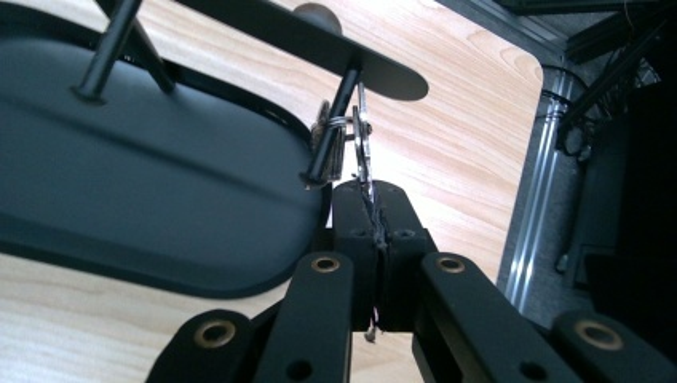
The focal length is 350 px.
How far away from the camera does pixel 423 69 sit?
334 millimetres

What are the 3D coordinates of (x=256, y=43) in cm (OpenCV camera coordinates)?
(-6.8, -12.3, 28.9)

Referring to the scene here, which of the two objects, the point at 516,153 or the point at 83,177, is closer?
the point at 83,177

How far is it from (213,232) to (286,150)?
87 millimetres

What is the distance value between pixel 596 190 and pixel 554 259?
260 mm

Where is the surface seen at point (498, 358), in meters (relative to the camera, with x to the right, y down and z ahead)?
(0.023, 0.024, 0.049)

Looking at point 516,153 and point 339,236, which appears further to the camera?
point 516,153

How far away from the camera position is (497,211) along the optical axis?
0.350 metres

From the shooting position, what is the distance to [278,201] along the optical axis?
28.6cm

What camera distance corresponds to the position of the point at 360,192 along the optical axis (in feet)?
0.357

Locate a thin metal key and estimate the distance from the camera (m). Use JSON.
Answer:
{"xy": [363, 152], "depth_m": 0.107}

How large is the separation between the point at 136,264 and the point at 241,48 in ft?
0.615

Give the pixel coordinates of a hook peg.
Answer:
[331,134]

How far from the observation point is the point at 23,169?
237mm

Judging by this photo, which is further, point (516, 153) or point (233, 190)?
point (516, 153)

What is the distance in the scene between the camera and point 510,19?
115.1 cm

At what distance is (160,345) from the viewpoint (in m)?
0.257

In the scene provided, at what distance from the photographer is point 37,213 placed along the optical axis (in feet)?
0.780

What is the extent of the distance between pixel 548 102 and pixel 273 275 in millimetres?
1255
